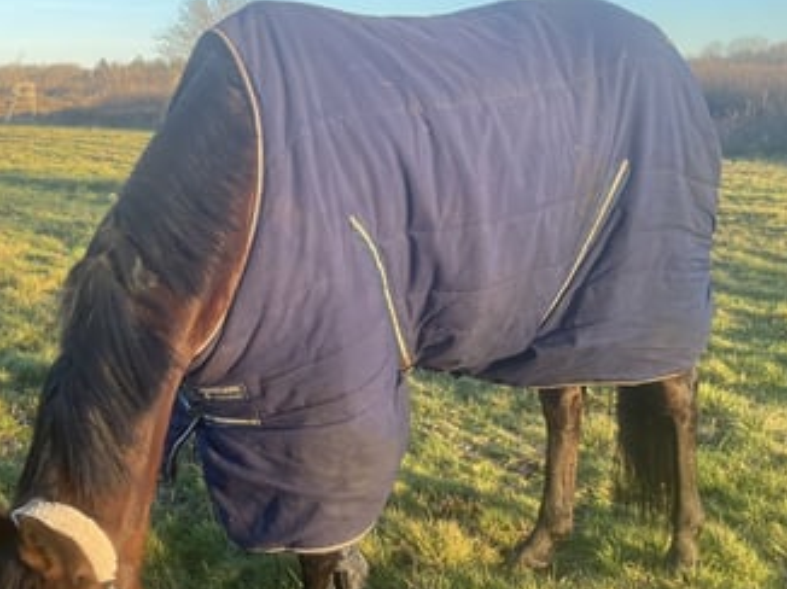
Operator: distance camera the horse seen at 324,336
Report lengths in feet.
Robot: around 6.9ft
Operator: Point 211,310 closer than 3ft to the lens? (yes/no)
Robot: no
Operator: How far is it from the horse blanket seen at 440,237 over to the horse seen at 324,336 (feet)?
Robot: around 1.2ft
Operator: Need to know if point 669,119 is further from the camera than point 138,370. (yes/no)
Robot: yes
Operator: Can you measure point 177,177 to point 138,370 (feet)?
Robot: around 1.2ft
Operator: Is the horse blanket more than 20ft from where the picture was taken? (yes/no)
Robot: no
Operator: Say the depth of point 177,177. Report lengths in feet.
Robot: around 6.5ft
